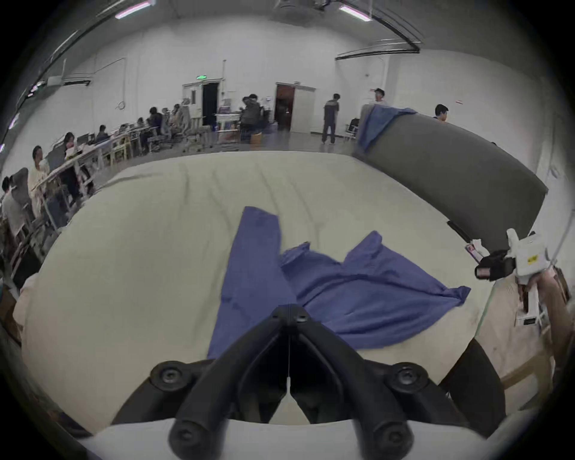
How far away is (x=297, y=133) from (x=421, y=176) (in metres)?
6.533

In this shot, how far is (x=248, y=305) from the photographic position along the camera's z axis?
0.905 feet

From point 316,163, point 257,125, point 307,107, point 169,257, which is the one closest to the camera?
point 169,257

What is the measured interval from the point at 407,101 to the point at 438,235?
7.786 metres

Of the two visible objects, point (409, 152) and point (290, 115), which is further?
point (290, 115)

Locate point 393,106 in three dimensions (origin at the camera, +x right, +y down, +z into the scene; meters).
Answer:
(4.608, -5.420, 5.167)

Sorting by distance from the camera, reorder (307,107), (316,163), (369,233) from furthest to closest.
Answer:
(307,107) > (316,163) > (369,233)

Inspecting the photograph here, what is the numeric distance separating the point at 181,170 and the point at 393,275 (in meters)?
1.013

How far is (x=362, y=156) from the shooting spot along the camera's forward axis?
1.261 meters

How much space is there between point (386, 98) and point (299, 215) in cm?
811.6

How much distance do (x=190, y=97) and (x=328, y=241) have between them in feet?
23.592

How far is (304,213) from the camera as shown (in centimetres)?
53.5

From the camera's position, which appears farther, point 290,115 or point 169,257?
point 290,115

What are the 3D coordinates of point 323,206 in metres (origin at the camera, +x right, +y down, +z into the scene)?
(0.126, -0.085, 0.583)

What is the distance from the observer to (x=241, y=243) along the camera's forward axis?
38.9 cm

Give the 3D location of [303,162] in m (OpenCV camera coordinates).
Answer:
(0.094, -0.416, 0.987)

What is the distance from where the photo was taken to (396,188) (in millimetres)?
861

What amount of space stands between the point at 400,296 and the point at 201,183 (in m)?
0.783

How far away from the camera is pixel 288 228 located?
1.523ft

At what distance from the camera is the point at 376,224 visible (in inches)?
20.96

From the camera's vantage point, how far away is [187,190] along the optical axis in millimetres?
591

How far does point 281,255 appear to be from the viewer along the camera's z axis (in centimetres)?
37.7

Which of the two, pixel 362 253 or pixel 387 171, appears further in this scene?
pixel 387 171
